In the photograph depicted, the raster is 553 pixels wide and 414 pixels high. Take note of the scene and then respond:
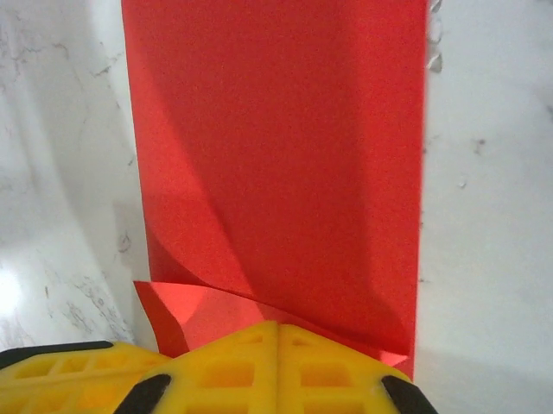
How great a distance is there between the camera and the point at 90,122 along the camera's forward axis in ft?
0.49

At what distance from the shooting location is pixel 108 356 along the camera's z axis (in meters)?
0.13

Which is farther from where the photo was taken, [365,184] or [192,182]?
[192,182]

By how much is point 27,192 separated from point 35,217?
0.02 meters

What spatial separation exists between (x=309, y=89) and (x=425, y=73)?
0.03 m

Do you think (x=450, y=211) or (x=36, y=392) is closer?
(x=450, y=211)

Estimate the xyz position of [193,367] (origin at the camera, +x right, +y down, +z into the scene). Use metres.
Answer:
(-0.016, 0.031, 0.067)

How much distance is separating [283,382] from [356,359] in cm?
1.7

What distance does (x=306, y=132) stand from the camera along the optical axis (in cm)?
8.1

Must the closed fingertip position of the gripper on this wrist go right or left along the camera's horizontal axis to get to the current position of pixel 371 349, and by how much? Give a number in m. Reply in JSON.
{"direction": "right", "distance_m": 0.021}

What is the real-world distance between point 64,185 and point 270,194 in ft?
0.46

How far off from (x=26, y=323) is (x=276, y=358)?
274 millimetres

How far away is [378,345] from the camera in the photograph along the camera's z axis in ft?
0.25

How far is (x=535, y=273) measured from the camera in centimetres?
5.7

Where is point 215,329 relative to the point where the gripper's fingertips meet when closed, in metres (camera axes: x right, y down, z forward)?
(-0.021, 0.003, 0.019)

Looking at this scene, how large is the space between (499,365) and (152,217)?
112 millimetres

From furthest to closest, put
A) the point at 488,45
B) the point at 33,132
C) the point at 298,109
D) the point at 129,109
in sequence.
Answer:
the point at 33,132
the point at 129,109
the point at 298,109
the point at 488,45

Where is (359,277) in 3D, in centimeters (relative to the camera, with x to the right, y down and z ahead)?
(1.9, 1.5, 7.7)

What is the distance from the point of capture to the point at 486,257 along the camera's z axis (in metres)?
0.06

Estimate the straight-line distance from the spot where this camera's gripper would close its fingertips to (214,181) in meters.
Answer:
0.05

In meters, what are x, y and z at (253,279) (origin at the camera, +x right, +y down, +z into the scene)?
(-0.007, 0.020, 0.099)

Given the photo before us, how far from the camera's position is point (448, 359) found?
0.07 meters

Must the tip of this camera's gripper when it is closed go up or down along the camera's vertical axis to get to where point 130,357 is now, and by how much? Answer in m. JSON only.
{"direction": "down", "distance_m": 0.019}

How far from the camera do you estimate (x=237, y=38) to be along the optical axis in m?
0.09

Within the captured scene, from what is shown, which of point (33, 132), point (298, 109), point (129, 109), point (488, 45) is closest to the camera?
point (488, 45)

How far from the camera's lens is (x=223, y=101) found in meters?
0.10
